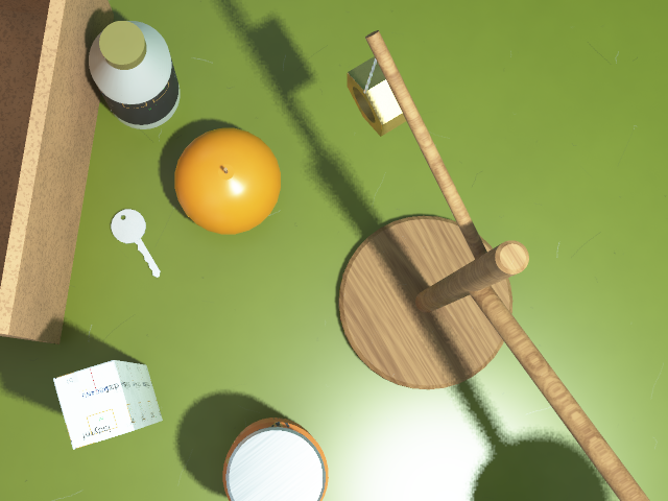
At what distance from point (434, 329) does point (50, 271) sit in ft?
0.936

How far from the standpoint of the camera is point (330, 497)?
33.26 inches

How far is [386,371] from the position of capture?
2.770ft

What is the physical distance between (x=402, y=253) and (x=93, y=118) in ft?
0.841

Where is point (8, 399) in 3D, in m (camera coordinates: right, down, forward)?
(-0.244, 0.112, 0.839)

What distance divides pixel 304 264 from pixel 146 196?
0.433ft

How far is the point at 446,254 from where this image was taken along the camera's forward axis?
0.857 metres

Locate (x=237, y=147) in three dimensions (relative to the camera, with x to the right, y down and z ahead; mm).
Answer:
(-69, -73, 802)

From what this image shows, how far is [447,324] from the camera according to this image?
2.792 ft

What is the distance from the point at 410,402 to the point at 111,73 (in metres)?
0.329

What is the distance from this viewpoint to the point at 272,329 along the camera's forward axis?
33.74 inches

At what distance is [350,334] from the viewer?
0.846m

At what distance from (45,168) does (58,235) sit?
0.275 feet

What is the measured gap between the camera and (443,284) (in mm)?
720

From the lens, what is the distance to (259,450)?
2.374 feet

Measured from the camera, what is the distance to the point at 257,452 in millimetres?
723

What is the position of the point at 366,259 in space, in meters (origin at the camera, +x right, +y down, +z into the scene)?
(0.025, 0.007, 0.853)
